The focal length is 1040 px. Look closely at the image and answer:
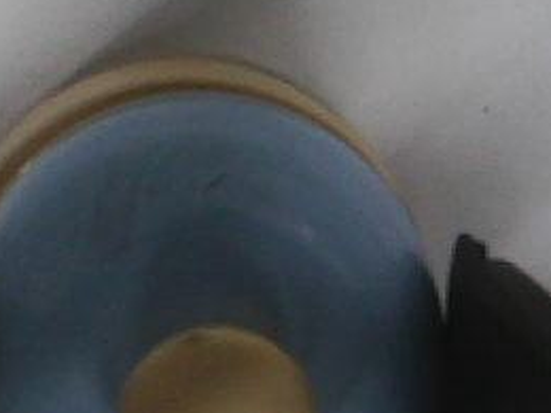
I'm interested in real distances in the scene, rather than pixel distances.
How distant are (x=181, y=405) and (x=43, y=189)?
0.027 metres

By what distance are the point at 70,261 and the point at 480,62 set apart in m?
0.078

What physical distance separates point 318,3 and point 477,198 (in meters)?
0.038

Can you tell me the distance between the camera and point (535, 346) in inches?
3.84

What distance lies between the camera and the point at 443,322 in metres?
0.120

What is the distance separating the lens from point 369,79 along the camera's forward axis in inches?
6.04

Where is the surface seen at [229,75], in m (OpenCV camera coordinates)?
(-0.006, -0.017, 0.136)

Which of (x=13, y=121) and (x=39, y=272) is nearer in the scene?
(x=39, y=272)

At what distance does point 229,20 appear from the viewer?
0.148 meters

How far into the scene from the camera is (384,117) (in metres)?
0.155

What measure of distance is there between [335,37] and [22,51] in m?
0.045

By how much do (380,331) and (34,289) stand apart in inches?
1.38

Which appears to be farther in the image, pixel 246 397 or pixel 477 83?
pixel 477 83

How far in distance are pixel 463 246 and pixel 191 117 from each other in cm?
3.6

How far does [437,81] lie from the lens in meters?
0.155

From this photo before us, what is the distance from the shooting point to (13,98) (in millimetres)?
145

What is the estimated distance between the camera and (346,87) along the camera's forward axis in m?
0.153

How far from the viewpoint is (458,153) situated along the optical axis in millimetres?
158

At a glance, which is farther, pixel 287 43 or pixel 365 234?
pixel 287 43

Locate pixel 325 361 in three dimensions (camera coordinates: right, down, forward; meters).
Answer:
(0.005, 0.015, 0.105)

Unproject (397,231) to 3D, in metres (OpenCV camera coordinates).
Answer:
(0.013, 0.003, 0.115)
